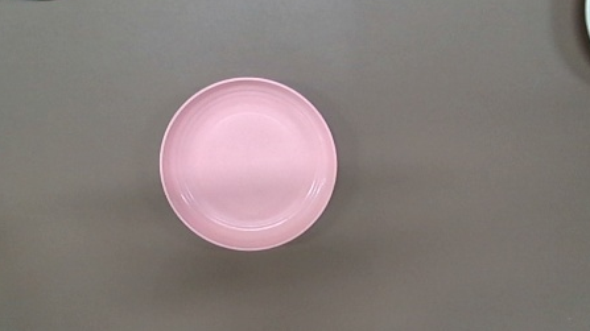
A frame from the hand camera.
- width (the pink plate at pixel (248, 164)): 7.8 inches.
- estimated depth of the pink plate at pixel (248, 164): 23.3 inches.
